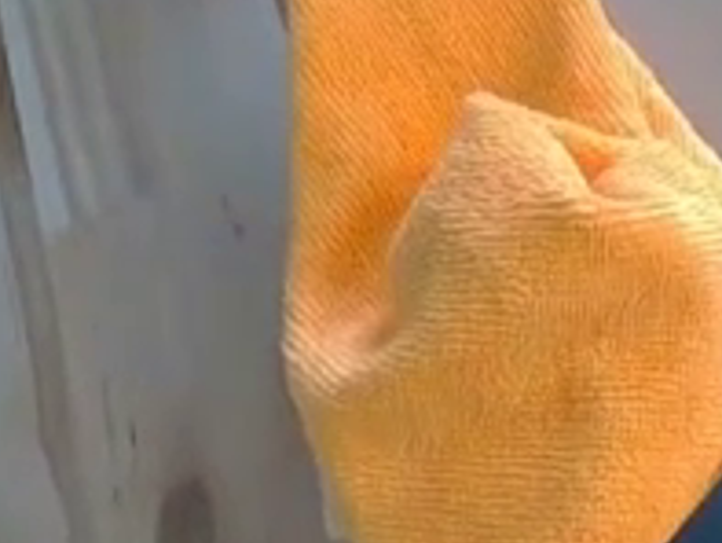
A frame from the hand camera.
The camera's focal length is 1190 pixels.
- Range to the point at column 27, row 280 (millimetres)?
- 381 millimetres.
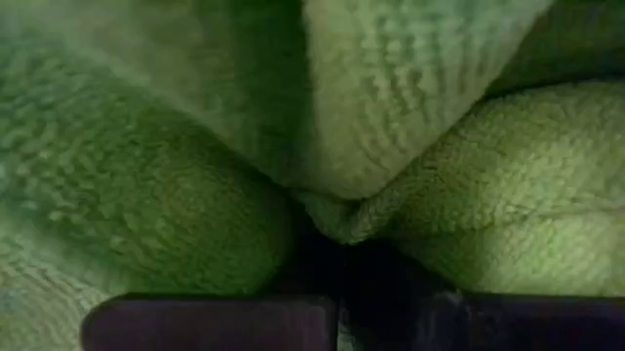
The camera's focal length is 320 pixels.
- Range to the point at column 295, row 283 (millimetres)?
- 61 millimetres.
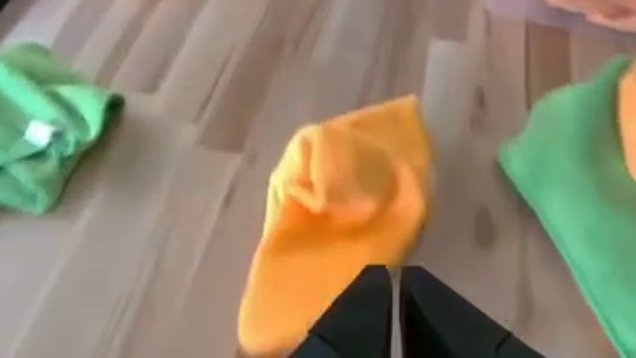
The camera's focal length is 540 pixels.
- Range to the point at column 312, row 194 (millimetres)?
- 355 millimetres.
